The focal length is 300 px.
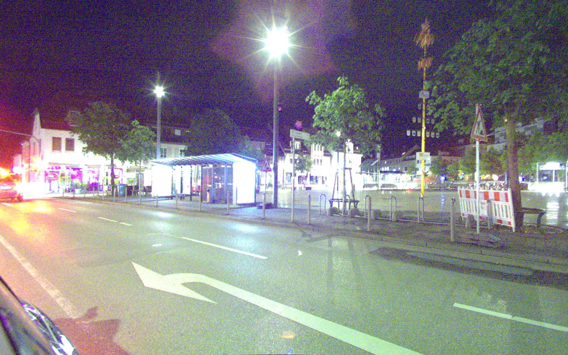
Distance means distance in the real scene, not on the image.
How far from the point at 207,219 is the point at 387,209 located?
818cm

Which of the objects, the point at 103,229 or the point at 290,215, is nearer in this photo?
the point at 103,229

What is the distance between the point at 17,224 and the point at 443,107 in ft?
47.3

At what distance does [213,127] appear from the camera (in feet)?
106

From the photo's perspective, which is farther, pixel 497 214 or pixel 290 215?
pixel 290 215

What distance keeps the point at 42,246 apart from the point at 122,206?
35.6ft

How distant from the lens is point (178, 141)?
41.3 metres

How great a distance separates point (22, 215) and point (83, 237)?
7872 millimetres

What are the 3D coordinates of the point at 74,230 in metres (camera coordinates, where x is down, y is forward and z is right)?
(1.51, 8.54, -5.92)

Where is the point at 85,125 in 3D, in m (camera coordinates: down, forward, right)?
(-4.24, 25.25, -16.63)

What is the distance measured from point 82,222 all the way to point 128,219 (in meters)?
1.45

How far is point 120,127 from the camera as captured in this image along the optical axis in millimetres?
25750

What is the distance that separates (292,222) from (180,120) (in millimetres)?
39740

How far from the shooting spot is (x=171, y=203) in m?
18.0

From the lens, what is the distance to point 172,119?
43.9m

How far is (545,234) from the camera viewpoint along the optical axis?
7.10m

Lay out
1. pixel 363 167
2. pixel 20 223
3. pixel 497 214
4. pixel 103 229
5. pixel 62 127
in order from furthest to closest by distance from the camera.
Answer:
pixel 363 167 → pixel 62 127 → pixel 20 223 → pixel 103 229 → pixel 497 214

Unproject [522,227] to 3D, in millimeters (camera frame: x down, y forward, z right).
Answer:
(1335, 8044, 6621)

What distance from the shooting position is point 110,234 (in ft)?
25.8

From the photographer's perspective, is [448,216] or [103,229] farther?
[448,216]

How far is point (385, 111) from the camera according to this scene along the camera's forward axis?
38.3 ft

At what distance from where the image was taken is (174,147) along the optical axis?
1617 inches

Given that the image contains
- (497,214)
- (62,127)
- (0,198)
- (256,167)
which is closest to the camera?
(497,214)
